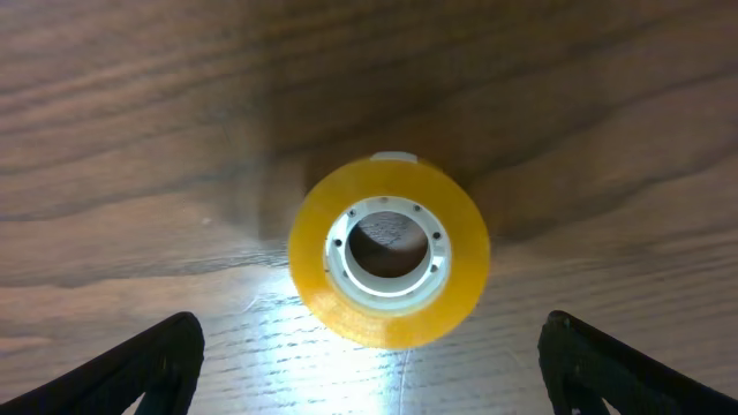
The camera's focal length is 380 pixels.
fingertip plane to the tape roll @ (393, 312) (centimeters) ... 1.3
